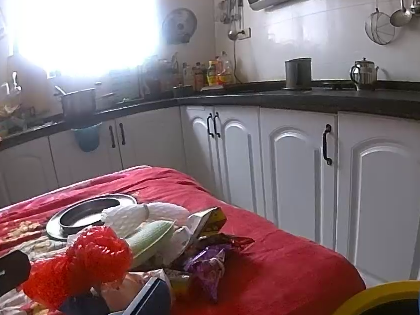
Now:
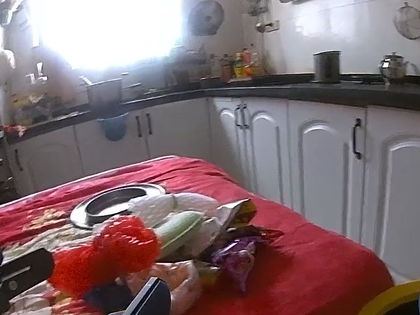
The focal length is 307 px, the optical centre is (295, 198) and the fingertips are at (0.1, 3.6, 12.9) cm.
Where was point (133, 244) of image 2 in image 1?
[106, 254]
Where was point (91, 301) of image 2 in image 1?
[68, 312]
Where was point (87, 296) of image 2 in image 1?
[63, 306]
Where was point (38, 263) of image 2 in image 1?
[14, 268]
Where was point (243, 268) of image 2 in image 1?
[214, 276]
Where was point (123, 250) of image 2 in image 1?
[96, 260]
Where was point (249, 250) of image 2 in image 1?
[219, 258]
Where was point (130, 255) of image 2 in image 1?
[103, 265]
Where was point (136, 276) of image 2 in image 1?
[110, 286]
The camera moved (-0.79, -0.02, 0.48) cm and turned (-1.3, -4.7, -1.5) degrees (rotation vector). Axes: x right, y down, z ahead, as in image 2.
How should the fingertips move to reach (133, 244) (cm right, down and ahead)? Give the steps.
Match in image 1: (106, 254)
Lens distortion: too large to triangulate
Depth by eye ≈ 25.4 cm
Right of the camera ≈ -15.0 cm
Down from the camera ≈ 4.3 cm
From the fingertips = (right, down, depth) - fingertips = (-15.0, 4.3, 25.4) - (0.1, 3.6, 12.9) = (-15.1, 0.7, 12.5) cm
Between the fingers? no
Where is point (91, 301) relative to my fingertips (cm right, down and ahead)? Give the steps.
Match in image 1: (68, 312)
Lens distortion: too large to triangulate
Depth by eye ≈ 25.8 cm
Right of the camera ≈ -21.6 cm
Down from the camera ≈ 11.0 cm
From the fingertips = (right, down, depth) - fingertips = (-21.6, 11.0, 25.8) - (0.1, 3.6, 12.9) = (-21.7, 7.4, 12.9) cm
Between the fingers? no
